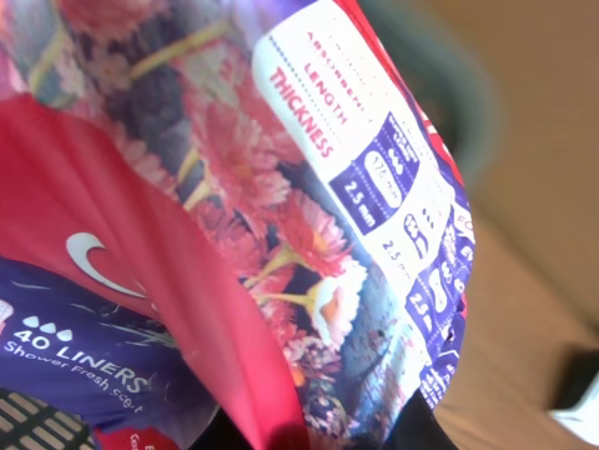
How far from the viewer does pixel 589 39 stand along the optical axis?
1.236 ft

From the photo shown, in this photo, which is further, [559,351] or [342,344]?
[559,351]

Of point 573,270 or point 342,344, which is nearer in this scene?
point 342,344

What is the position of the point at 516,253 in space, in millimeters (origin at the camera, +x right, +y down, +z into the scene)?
(347, 45, 633)

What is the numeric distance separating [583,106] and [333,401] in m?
0.489

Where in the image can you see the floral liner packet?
(224, 225)

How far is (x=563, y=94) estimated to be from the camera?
42.7 centimetres

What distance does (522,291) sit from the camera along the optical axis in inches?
24.28

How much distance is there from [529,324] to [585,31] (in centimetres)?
41.6

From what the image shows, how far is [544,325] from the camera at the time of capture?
24.07 inches

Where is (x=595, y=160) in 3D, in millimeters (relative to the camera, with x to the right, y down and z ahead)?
(343, -74, 453)

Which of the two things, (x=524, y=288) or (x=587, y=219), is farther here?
(x=524, y=288)

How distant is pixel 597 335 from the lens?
0.634m

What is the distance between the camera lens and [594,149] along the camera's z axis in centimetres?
44.5

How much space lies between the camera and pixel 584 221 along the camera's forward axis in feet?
1.698

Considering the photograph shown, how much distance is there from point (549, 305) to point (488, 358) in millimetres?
150

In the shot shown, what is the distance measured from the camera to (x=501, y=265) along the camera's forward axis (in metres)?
0.619

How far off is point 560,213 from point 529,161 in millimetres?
89
